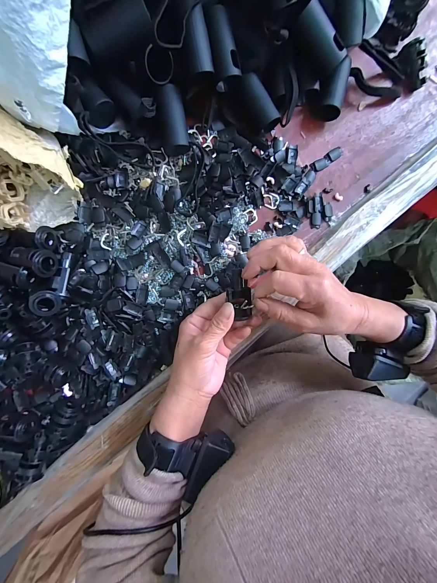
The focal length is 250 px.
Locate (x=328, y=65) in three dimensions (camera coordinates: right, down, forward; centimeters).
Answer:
(12.1, -24.9, 27.4)

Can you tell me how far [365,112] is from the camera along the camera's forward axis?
32.9 centimetres

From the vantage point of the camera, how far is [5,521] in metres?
0.292

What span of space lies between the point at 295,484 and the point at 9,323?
0.300 meters

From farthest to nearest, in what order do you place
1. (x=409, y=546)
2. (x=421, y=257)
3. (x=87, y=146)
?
(x=421, y=257) > (x=87, y=146) > (x=409, y=546)

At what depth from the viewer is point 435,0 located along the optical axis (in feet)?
1.082

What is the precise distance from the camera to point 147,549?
0.765 feet

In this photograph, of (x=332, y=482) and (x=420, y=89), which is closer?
(x=332, y=482)

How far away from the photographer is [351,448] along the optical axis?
0.191 meters

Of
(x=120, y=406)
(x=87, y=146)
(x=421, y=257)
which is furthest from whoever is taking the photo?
(x=421, y=257)

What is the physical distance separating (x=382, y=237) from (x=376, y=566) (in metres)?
0.662

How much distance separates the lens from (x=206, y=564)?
0.182m

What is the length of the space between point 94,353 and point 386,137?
470 mm

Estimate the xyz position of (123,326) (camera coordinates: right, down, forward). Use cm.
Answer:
(-11.0, 4.0, 28.9)

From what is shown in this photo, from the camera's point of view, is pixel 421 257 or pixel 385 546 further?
pixel 421 257

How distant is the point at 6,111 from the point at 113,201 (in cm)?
10.7

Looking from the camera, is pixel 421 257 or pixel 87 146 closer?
pixel 87 146

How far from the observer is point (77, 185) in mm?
253

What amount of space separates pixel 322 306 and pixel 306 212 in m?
0.158

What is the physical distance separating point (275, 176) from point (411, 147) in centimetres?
20.5

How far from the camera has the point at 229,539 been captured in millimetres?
181

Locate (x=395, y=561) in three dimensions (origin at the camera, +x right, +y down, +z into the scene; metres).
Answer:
(0.101, 0.154, 0.142)

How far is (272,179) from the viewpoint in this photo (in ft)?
1.017
